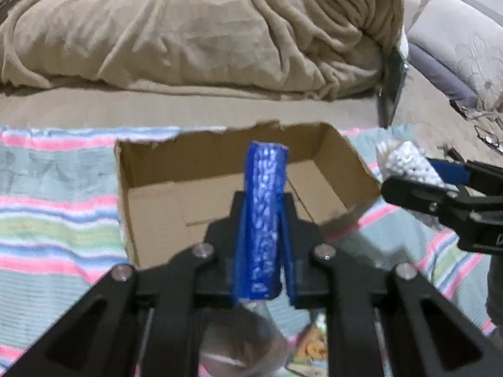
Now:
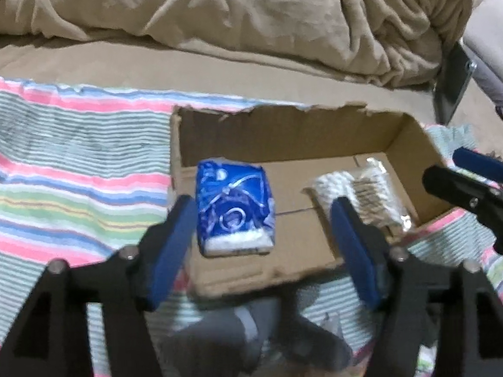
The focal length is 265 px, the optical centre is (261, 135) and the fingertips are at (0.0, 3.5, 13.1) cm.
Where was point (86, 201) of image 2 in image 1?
[59, 222]
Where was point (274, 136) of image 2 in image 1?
[199, 157]
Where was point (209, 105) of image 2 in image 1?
[147, 137]
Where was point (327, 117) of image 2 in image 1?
[242, 136]
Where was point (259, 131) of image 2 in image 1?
[185, 154]
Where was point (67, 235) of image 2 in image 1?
[47, 249]
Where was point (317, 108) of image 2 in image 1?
[231, 130]
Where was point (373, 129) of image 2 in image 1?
[293, 141]
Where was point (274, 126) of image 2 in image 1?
[197, 149]
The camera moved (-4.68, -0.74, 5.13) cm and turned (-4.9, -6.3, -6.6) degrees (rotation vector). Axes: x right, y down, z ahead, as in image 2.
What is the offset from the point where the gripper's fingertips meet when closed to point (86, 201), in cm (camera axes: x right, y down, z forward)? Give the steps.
Match in image 1: (59, 222)
Lens distortion: too large to triangulate
Depth by eye ≈ 18.0 cm
Right of the camera ≈ -14.5 cm
Down from the camera ≈ 5.5 cm
Offset = (right, down, depth) - fingertips = (-14.5, 5.5, 18.0) - (0.0, 3.5, 13.1) = (-14.5, 2.0, 4.9) cm
Between the fingers? no
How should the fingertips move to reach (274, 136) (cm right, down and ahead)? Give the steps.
Match in image 1: (199, 157)
Lens distortion: small
Without the rotation = (199, 157) rotated by (4.9, 6.3, 6.6) degrees = (228, 129)
Disparity in x = 228 - 274 = -46 px
Pixels from centre = 228 - 261 = -33 px
Depth = (focal length · move right - pixels from centre · move ahead) / disparity = (265 · (-4.68) - (-33) · 5.13) / (-46) = (-1240.2 - (-169.29)) / (-46) = -1070.91 / (-46) = 23.3 cm
Right of the camera = (x - centre x) · depth / focal length = (274 - 261) · 23.3 / 265 = 1.1 cm
Down from the camera = (y - centre y) · depth / focal length = (136 - 135) · 23.3 / 265 = 0.1 cm
Offset = (right, down, depth) - fingertips = (1.1, 0.1, 23.3) - (0.0, 3.5, 13.1) = (1.1, -3.4, 10.2) cm
Between the fingers? no
